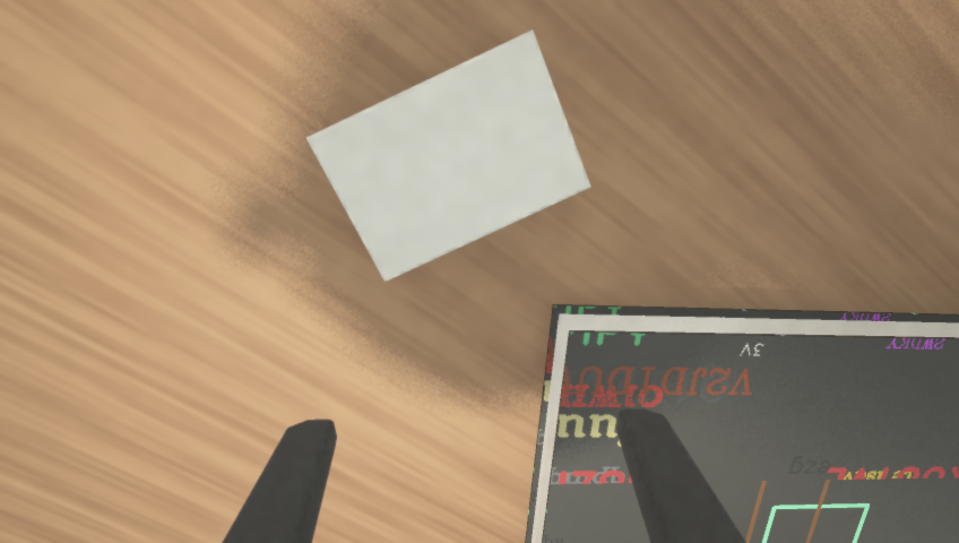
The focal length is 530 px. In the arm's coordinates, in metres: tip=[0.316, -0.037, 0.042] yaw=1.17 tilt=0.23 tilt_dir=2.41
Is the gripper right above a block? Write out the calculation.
Block: pixel (452, 157)
Going straight down, the gripper lands at: (459, 317)
Error right in the picture ≈ -0.002 m
Error up in the picture ≈ 0.037 m
Picture right, in the arm's axes = (cos(yaw), sin(yaw)) = (cos(1.17), sin(1.17)) = (0.390, 0.921)
Picture up, in the arm's axes = (-sin(yaw), cos(yaw)) = (-0.921, 0.390)
Move = error right · picture right + error up · picture up = -0.002 · (0.390, 0.921) + 0.037 · (-0.921, 0.390) = (-0.035, 0.013) m
Goal = tip + move = (0.316, -0.037) + (-0.035, 0.013) = (0.281, -0.024) m
Length of the move = √((-0.035)² + 0.013²) = 0.037 m
Lined up (within 0.02 m)? 0.037 ≥ 0.02, so no
